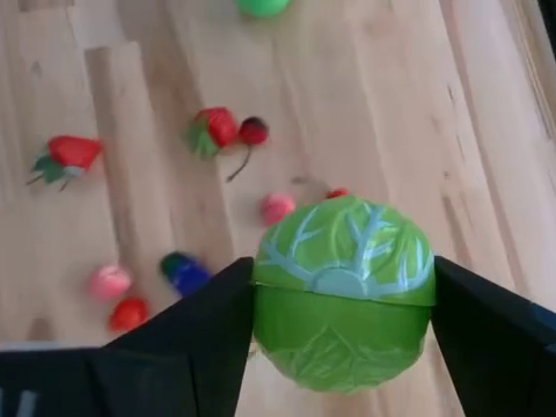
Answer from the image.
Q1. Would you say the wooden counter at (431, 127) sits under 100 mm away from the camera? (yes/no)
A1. no

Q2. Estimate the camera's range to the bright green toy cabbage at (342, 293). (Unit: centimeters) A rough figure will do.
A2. 8 cm

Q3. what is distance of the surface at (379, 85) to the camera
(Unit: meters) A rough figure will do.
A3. 0.32 m

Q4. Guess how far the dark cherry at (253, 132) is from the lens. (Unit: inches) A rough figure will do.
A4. 12 in

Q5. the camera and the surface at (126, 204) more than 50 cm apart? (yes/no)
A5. no

